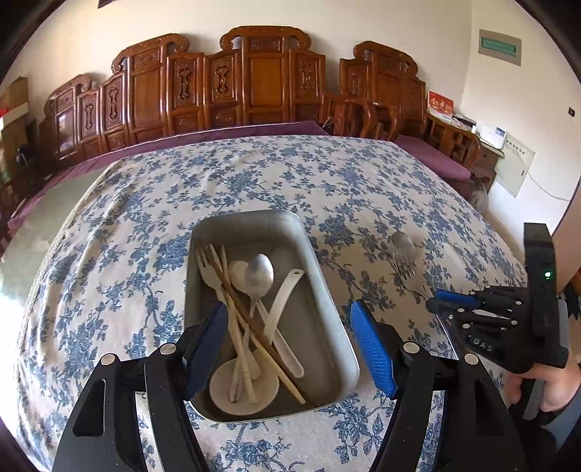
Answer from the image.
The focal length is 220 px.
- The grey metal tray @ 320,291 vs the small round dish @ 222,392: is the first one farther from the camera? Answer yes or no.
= Yes.
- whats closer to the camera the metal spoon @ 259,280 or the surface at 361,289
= metal spoon @ 259,280
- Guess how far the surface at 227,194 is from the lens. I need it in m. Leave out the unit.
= 0.370
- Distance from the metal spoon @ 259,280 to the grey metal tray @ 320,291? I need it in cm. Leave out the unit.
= 6.0
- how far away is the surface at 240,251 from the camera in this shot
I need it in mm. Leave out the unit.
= 274
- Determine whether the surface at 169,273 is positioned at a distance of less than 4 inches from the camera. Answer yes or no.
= No.
